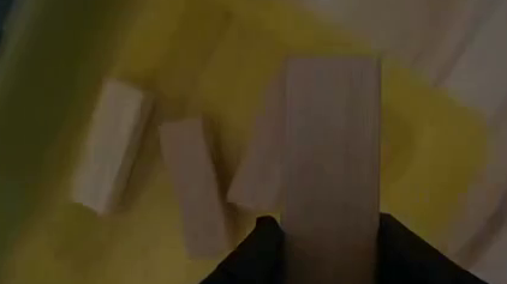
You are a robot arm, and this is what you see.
[request] Horizontally, relative to the long wooden block at pixel (330, 216), is the plain wooden block at pixel (119, 120) left or right in the picture?
Options: right | left
[reply] left
[request] Is the 10 mm opening of the gripper too small for the plain wooden block at pixel (119, 120)?
Options: Yes | No
[reply] Yes
[request] With respect to the camera, is the plain wooden block at pixel (119, 120) moved farther or closer when it's brought to the long wooden block at pixel (330, 216)?
Options: closer | farther
[reply] closer
[request] Compared to the long wooden block at pixel (330, 216), which way vertically is the plain wooden block at pixel (119, 120) in the image, down or up?
Options: up | down
[reply] up
